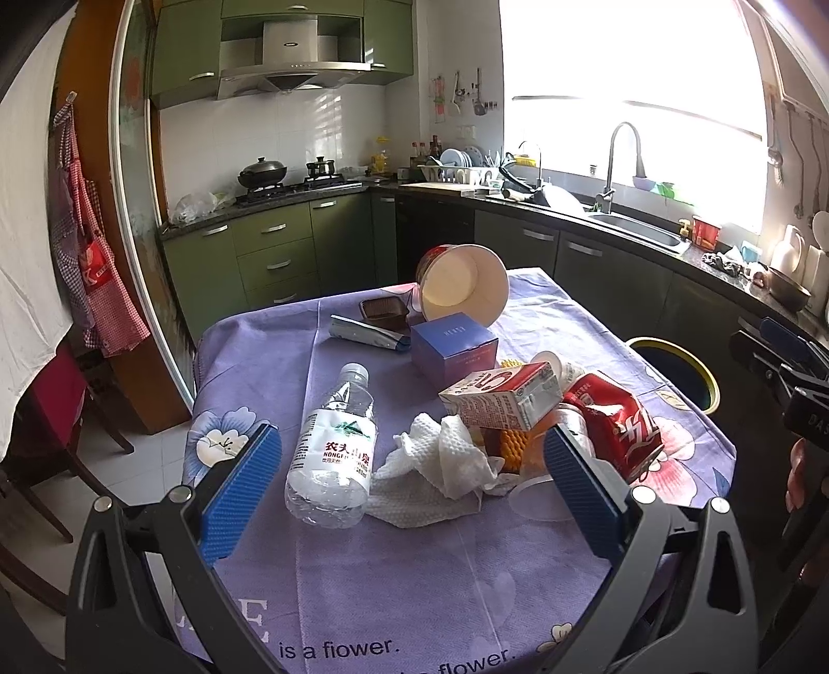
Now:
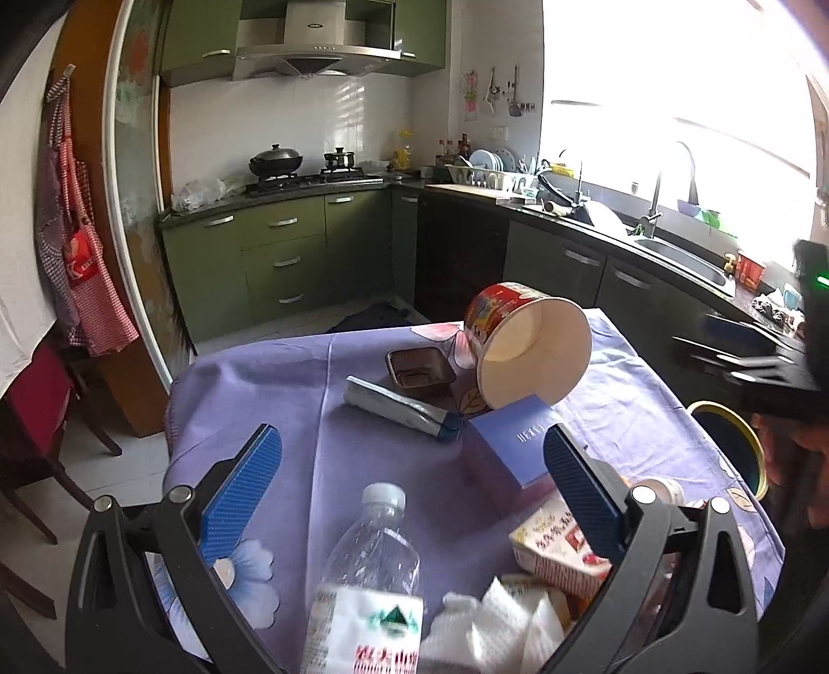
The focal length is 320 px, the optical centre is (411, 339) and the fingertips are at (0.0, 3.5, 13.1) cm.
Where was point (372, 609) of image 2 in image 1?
[339, 421]
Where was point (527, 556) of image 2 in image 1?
[452, 406]
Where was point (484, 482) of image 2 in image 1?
[427, 371]
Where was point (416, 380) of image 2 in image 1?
[381, 317]
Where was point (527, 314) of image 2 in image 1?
[457, 263]
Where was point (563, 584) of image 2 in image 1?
[476, 418]
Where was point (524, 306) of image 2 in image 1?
[447, 251]
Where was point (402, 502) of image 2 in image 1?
[366, 374]
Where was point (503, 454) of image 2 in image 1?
[432, 342]
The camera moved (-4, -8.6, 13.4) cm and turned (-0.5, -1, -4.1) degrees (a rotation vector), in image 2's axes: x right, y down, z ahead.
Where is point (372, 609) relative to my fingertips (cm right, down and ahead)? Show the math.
Same point in image 1: (339, 421)
Lens distortion: too large to triangulate
Depth by eye ≈ 12.8 cm
Right of the camera ≈ -2.1 cm
Down from the camera ≈ 14.8 cm
Offset = (right, down, depth) − fingertips = (-2.1, 14.8, 12.8) − (0.0, 3.5, 13.1) = (-2.1, 11.3, -0.3) cm
Between the fingers? no
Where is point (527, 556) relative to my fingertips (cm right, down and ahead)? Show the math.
Same point in image 1: (452, 406)
Lens distortion: too large to triangulate
Depth by eye ≈ 17.3 cm
Right of the camera ≈ 8.0 cm
Down from the camera ≈ 15.0 cm
Offset = (right, down, depth) − fingertips = (8.0, 15.0, 17.3) − (0.0, 3.5, 13.1) = (8.0, 11.5, 4.2) cm
Between the fingers? no
